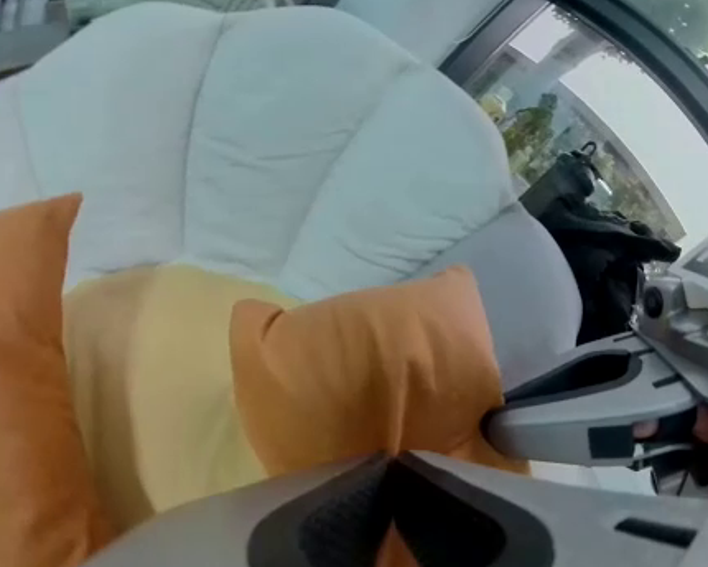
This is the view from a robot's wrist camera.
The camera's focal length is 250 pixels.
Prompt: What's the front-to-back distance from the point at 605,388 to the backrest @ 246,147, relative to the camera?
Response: 0.206 meters.

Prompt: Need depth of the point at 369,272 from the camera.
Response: 0.319 meters.

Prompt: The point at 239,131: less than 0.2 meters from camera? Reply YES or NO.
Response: NO.

